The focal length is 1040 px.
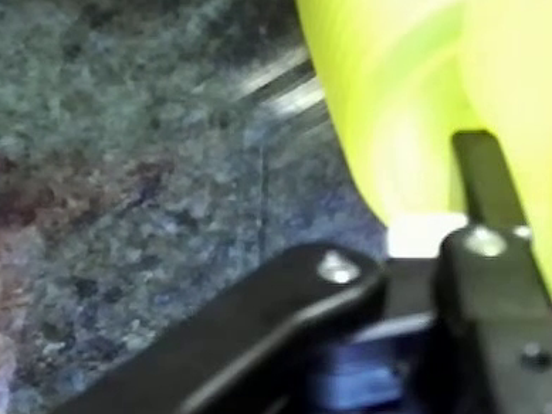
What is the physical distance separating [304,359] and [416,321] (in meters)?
0.018

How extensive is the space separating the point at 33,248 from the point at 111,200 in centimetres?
2.7

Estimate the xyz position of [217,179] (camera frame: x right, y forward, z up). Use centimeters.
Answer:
(-1.5, 27.7, 0.8)

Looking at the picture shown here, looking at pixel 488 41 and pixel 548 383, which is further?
pixel 488 41

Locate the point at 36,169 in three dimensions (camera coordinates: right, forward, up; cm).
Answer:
(-6.2, 27.6, 1.0)

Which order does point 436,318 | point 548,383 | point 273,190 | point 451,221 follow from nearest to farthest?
1. point 548,383
2. point 436,318
3. point 451,221
4. point 273,190

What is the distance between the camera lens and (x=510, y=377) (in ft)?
0.314

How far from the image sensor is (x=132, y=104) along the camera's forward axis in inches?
10.43

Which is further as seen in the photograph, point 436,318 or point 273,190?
point 273,190

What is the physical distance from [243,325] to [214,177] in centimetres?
16.7

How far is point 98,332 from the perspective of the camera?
1.003 ft

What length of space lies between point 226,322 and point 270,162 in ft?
0.535

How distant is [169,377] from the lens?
0.105 m

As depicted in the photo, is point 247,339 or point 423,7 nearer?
point 247,339

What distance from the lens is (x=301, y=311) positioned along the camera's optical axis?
0.373ft

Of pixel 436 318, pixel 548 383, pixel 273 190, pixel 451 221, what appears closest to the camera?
pixel 548 383

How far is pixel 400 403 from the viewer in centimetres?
12.5

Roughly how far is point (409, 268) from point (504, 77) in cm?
4.4

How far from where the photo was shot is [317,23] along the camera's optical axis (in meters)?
0.210

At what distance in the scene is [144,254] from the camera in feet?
0.955

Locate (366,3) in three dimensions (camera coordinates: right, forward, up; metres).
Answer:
(0.016, 0.179, 0.036)

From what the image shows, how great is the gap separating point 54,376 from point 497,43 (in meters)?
0.200

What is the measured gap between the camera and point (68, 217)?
0.284 metres
